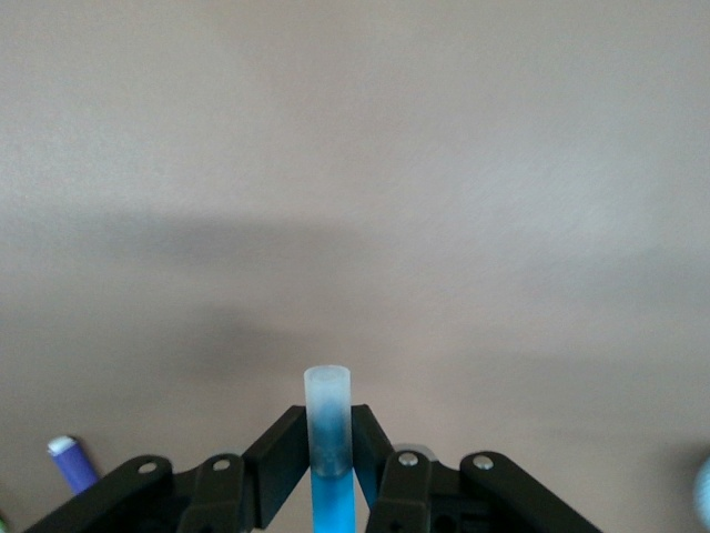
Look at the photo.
1. distance from camera to the spot at pixel x=194, y=116, in m? A rough figure will do.
0.28m
2. camera to the spot at pixel x=606, y=225 distance pls
(in m) A rough figure will do.
0.28m
3. What's the spatial distance between the spot at pixel x=653, y=431 and the spot at pixel x=622, y=205, in m? A rough figure will do.
0.16m
4. What's the length of the vector from the spot at pixel x=606, y=225 to the spot at pixel x=350, y=341, in m? A rough figure will do.
0.19m
5. Between the spot at pixel x=291, y=259 and the spot at pixel x=194, y=116, what's the distance, in m? A rough figure will do.
0.11m
